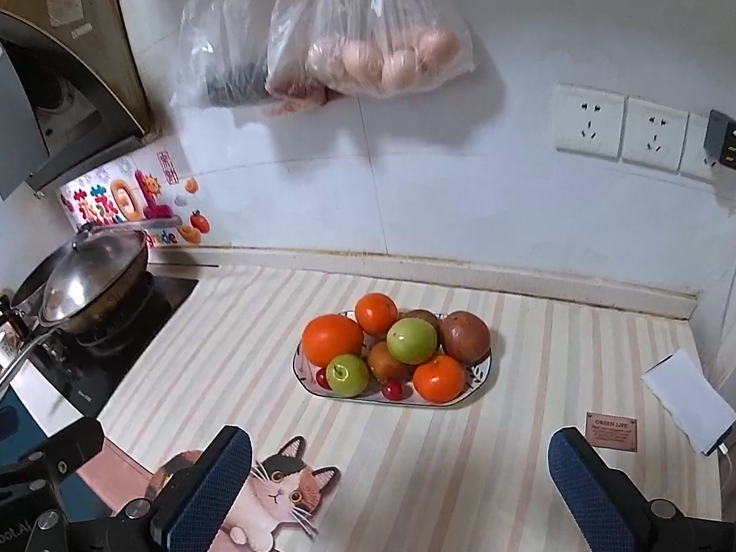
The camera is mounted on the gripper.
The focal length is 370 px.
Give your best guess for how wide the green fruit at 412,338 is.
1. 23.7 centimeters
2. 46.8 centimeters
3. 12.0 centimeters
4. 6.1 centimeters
4. 6.1 centimeters

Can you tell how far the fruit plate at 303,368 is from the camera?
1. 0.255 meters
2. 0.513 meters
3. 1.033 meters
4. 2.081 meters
2. 0.513 meters

